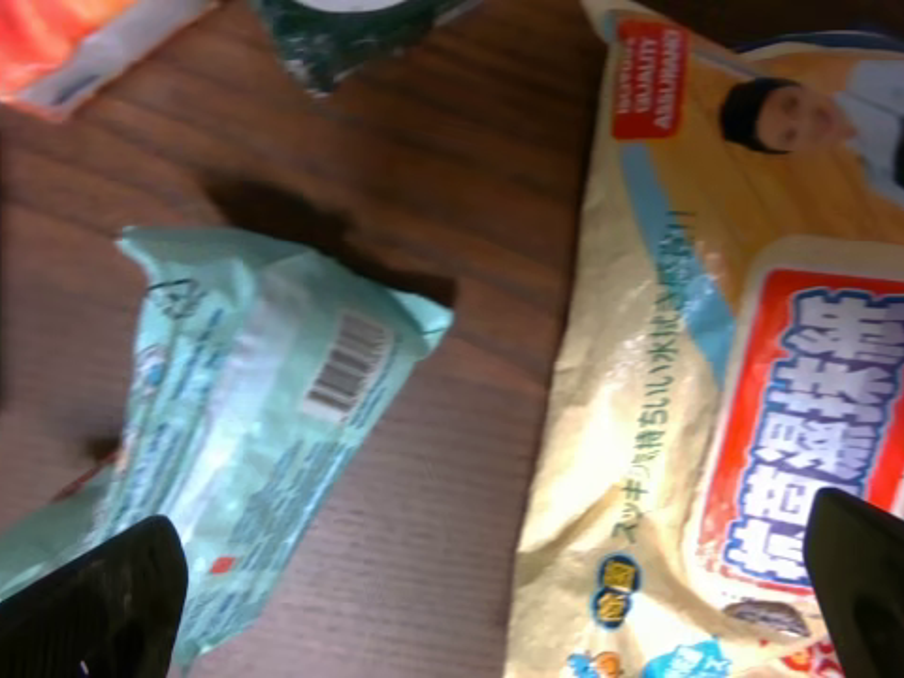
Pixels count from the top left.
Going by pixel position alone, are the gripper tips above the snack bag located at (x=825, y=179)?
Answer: nope
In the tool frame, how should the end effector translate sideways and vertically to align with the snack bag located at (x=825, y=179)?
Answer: right 3.0 inches, up 1.8 inches
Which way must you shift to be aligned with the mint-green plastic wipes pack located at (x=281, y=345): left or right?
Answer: left
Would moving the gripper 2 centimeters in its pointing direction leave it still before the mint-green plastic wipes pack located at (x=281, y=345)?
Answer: yep
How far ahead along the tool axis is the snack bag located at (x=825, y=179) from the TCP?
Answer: 2.6 inches
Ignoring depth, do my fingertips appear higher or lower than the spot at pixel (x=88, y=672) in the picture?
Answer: higher
